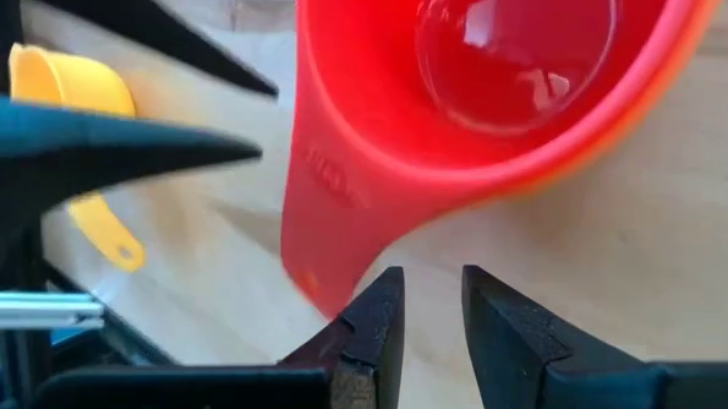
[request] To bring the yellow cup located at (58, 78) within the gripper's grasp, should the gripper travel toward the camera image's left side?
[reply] yes
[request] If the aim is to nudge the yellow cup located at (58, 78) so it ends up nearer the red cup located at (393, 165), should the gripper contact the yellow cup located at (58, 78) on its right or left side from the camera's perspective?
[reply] left
